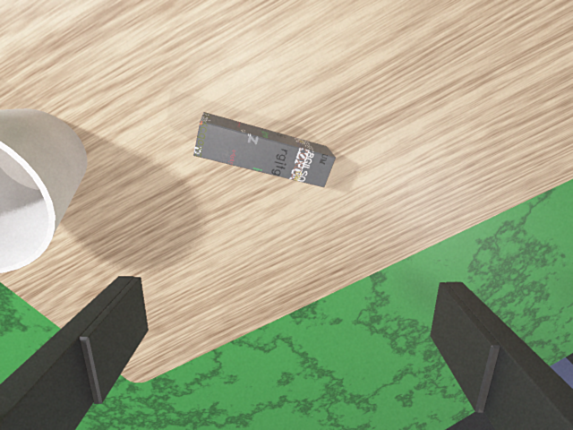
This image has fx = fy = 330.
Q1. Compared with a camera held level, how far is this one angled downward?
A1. about 61 degrees

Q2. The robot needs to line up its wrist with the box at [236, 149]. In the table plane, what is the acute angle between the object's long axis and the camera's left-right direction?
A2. about 17 degrees

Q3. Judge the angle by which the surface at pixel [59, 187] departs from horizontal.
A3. about 81 degrees

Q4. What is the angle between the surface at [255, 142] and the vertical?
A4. about 89 degrees

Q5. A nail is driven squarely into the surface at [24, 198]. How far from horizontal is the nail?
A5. about 10 degrees

